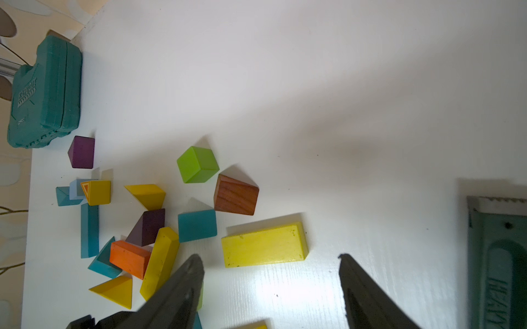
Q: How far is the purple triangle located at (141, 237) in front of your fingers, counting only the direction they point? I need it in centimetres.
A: about 11.2 cm
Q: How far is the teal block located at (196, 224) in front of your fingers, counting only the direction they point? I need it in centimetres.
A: about 9.8 cm
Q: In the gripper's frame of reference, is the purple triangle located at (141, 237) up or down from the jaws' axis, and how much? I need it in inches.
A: down 4.1 in
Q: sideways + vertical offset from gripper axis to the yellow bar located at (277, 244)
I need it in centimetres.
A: right 0.8 cm and down 5.4 cm
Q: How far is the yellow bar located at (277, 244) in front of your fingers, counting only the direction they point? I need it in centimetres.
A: about 5.9 cm
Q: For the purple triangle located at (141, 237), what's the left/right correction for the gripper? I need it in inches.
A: left 6.5 in
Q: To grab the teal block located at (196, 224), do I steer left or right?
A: left
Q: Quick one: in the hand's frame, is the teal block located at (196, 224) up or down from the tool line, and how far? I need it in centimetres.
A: down 6.9 cm
